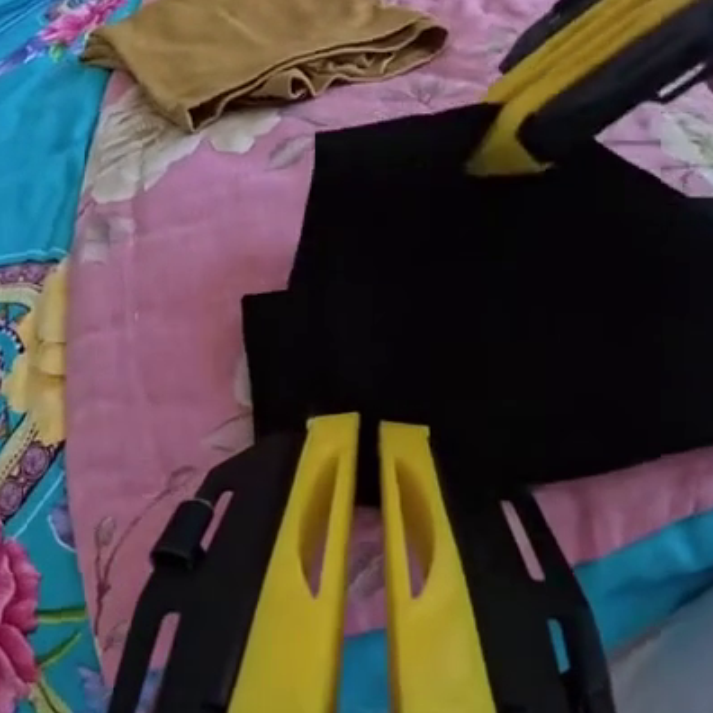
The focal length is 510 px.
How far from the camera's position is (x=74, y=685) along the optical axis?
229mm

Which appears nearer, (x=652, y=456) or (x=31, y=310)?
(x=652, y=456)

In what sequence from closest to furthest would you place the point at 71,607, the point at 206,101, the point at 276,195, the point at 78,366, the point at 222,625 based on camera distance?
the point at 222,625
the point at 71,607
the point at 78,366
the point at 276,195
the point at 206,101

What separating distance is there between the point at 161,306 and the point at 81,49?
540 millimetres

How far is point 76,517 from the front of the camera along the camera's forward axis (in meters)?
0.240

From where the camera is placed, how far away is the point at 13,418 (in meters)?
0.277

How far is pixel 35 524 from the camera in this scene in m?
0.244

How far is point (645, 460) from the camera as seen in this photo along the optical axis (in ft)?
0.810

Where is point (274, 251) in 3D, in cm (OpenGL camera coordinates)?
(-5.0, 6.5, -30.7)

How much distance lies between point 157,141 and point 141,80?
4.70 inches

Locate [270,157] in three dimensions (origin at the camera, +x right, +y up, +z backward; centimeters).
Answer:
(-6.2, 14.5, -35.5)

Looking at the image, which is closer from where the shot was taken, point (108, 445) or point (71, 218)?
point (108, 445)

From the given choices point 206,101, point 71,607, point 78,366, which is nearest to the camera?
point 71,607

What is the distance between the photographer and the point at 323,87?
1.322 feet

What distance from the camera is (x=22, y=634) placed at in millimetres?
226

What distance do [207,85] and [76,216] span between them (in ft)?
0.535

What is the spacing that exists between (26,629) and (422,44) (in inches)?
22.46

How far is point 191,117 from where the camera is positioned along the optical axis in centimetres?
39.3

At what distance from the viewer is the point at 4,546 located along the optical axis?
24.1 centimetres

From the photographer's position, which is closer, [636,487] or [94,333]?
[636,487]

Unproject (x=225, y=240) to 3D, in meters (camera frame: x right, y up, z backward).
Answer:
(-0.083, 0.075, -0.315)

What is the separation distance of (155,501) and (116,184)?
0.257 m

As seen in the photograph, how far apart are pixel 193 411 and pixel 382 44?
0.387 metres
